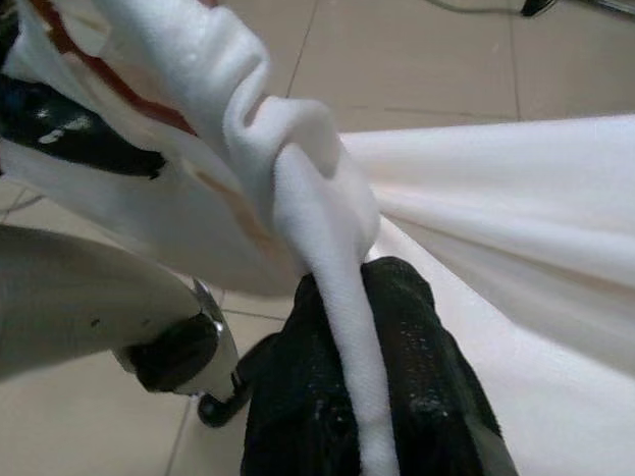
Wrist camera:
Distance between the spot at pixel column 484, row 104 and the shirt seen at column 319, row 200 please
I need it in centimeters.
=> around 95.9 cm
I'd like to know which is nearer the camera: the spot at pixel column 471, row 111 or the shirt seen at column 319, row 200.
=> the shirt seen at column 319, row 200
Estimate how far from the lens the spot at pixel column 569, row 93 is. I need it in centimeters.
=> around 89.8 cm
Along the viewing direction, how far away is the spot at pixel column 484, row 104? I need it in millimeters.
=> around 906 mm
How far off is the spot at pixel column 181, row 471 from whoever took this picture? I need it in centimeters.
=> around 65.3 cm
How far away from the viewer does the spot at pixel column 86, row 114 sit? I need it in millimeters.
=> around 139 mm
